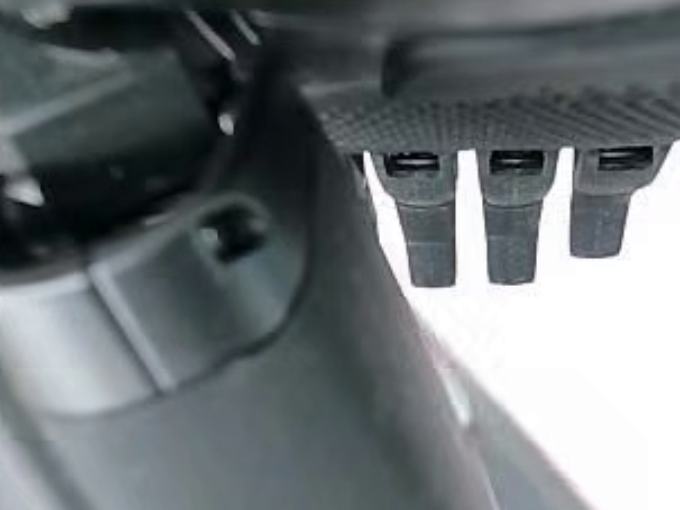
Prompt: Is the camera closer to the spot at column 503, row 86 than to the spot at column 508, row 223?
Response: yes

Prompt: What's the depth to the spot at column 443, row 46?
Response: 6.6 centimetres

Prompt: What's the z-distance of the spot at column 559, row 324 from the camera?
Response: 58.8 centimetres

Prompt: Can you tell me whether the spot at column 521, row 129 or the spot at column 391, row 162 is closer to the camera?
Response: the spot at column 521, row 129

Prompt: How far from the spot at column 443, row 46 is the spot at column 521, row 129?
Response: 2.8 centimetres

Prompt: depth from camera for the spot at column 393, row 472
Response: 7.3 centimetres

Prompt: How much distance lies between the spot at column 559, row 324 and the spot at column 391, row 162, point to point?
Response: 50.9 centimetres

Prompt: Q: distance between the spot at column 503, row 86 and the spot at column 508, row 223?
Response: 10.4 centimetres

